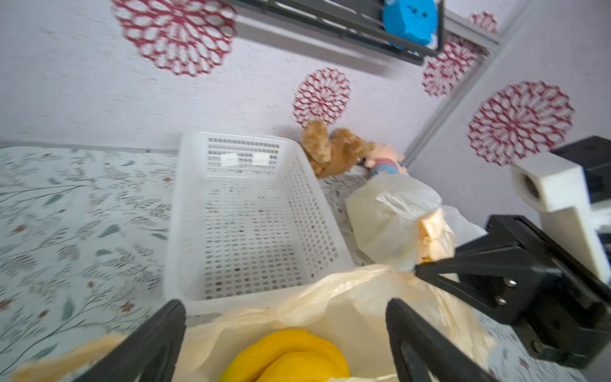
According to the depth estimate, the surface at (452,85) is 70 cm from the camera.
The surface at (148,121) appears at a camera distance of 49 cm.
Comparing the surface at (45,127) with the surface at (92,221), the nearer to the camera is the surface at (92,221).
